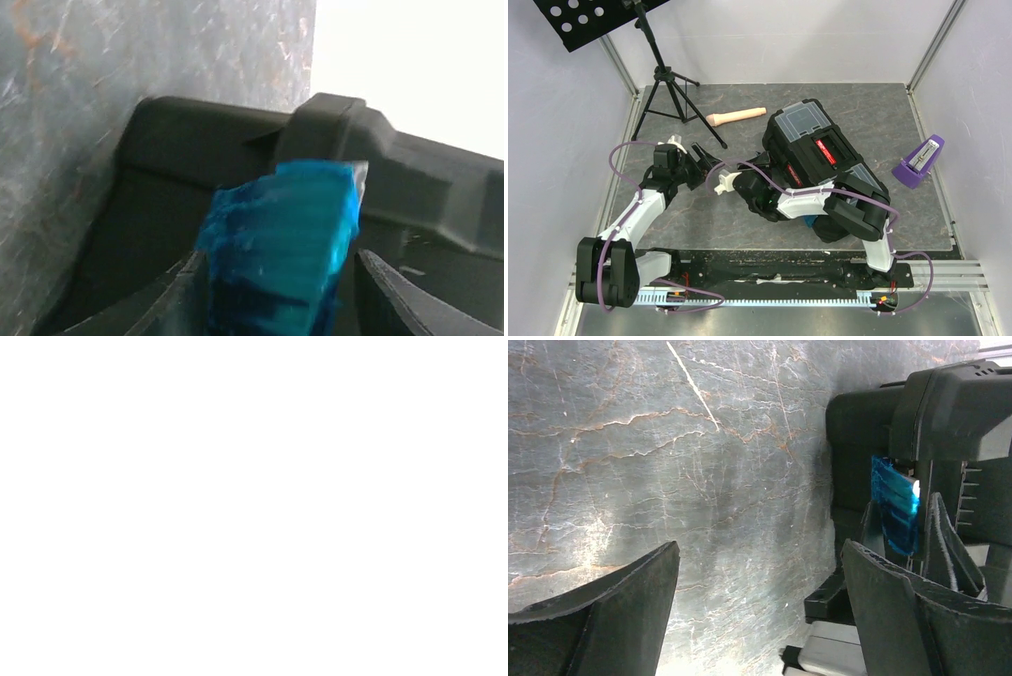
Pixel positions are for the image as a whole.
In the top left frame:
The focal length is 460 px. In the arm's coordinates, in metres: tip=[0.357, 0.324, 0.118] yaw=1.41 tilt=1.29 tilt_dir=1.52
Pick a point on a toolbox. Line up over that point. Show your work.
Toolbox: pixel (455, 195)
Spot straight below the gripper: (13, 198)
Offset right in the picture: about 0.052 m
Offset up in the picture: about -0.005 m
Picture right, in the arm's axes = (cos(yaw), sin(yaw)) = (cos(1.41), sin(1.41)) = (0.160, 0.987)
Picture up, in the arm's axes = (-sin(yaw), cos(yaw)) = (-0.987, 0.160)
Move = offset right * picture right + offset up * picture up = 0.052 * (0.160, 0.987) + (-0.005) * (-0.987, 0.160) = (0.013, 0.051) m
Goal = tip + move = (0.357, 0.324) + (0.013, 0.051) = (0.370, 0.375) m
Distance to move = sqrt(0.013^2 + 0.051^2) = 0.053 m
Lined up to begin with (within 0.02 m)? 0.053 >= 0.02, so no
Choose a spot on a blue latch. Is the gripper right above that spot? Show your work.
Blue latch: pixel (278, 270)
Spot straight below the gripper: (13, 198)
Offset right in the picture: about -0.015 m, ignoring height (the point only appears right of the landing spot because of the viewpoint)
Offset up in the picture: about 0.016 m, ignoring height (the point only appears below the landing spot because of the viewpoint)
Picture right, in the arm's axes = (cos(yaw), sin(yaw)) = (cos(1.41), sin(1.41)) = (0.160, 0.987)
Picture up, in the arm's axes = (-sin(yaw), cos(yaw)) = (-0.987, 0.160)
Move = offset right * picture right + offset up * picture up = -0.015 * (0.160, 0.987) + 0.016 * (-0.987, 0.160) = (-0.018, -0.012) m
Goal = tip + move = (0.357, 0.324) + (-0.018, -0.012) = (0.339, 0.312) m
Distance to move = sqrt((-0.018)^2 + (-0.012)^2) = 0.022 m
Lined up (within 0.02 m)? 0.022 >= 0.02, so no
